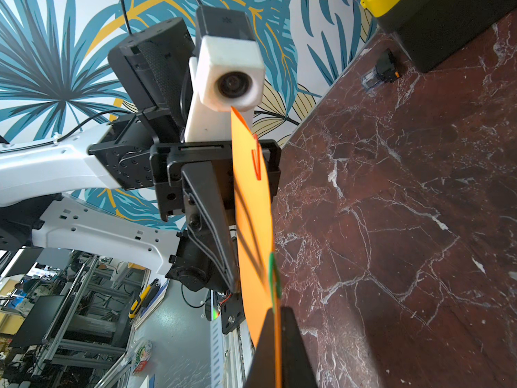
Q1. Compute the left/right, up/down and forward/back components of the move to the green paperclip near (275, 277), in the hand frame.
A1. 0.1 cm to the left / 2.2 cm up / 0.0 cm back

